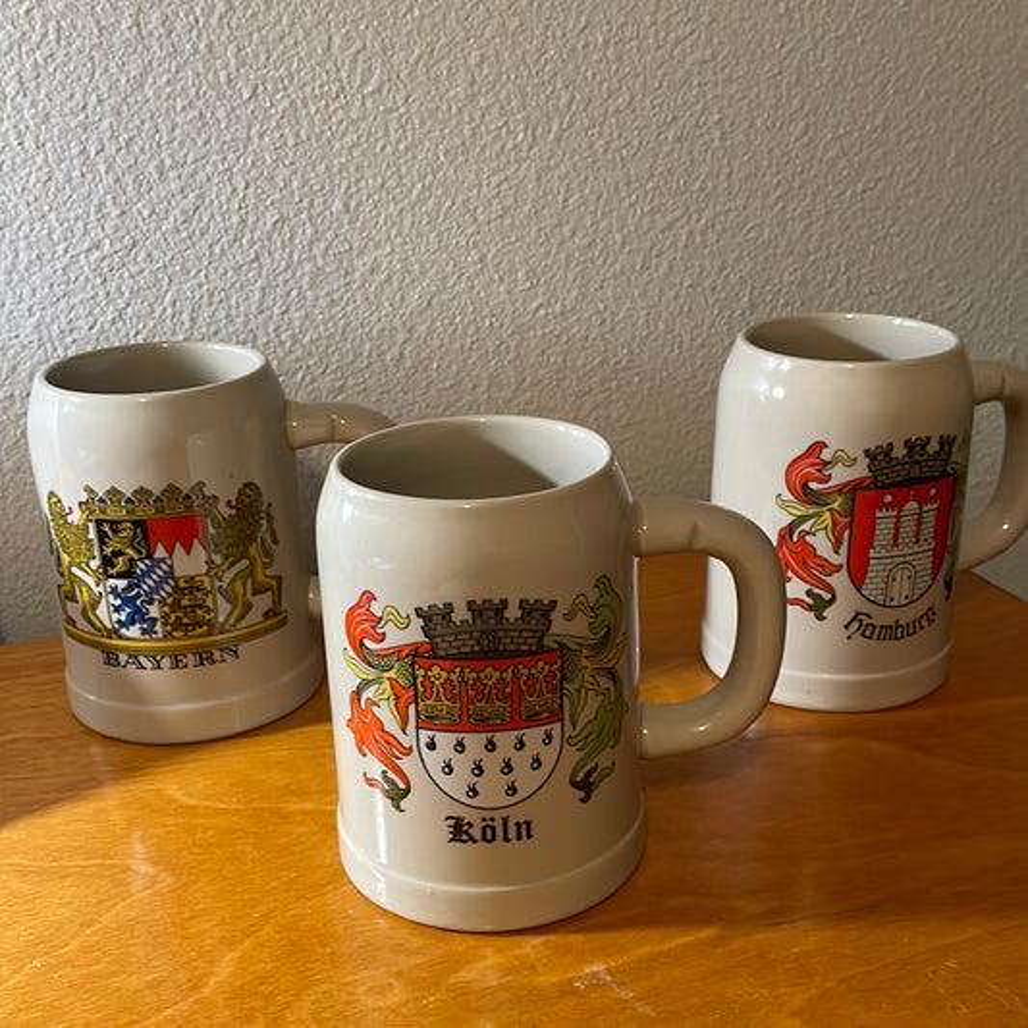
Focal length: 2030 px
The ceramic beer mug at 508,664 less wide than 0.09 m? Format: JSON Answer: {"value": false}
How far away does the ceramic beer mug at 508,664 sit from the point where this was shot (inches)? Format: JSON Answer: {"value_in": 22.4}
